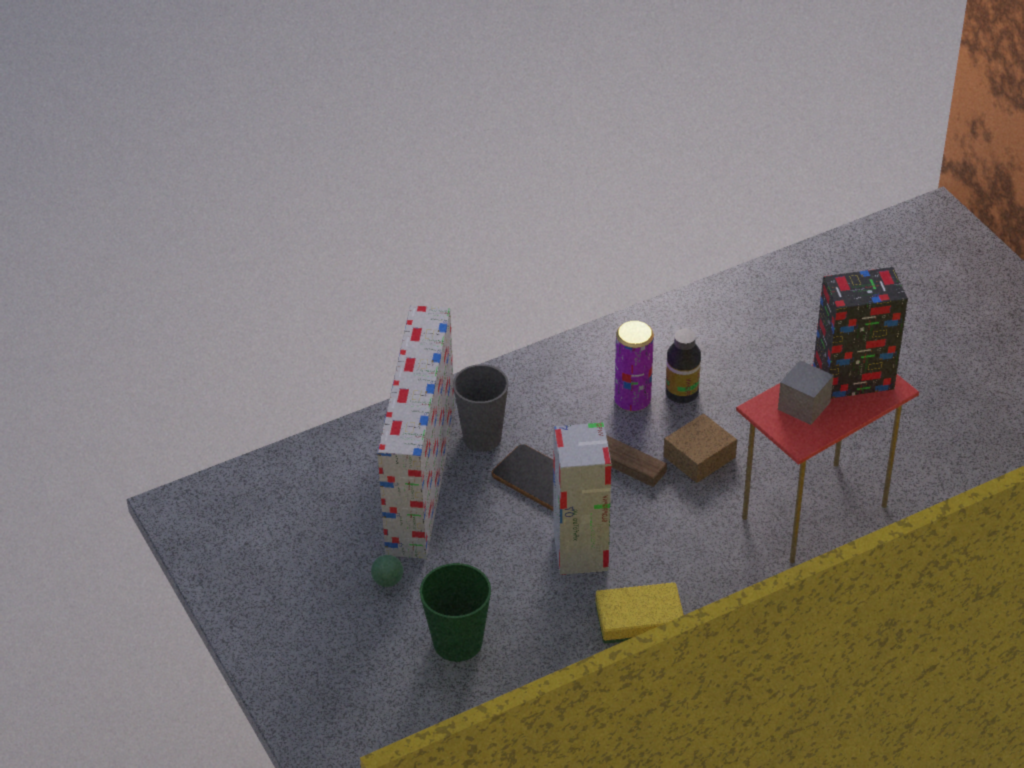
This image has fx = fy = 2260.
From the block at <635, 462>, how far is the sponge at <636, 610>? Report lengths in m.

0.3 m

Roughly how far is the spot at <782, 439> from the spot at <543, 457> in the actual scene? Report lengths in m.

0.4 m

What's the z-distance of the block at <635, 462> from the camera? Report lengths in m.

3.1 m

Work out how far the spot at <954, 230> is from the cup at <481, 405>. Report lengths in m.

0.9 m

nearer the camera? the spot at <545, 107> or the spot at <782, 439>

the spot at <782, 439>

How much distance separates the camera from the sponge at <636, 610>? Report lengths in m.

2.9 m

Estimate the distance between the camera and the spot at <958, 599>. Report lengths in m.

2.7 m

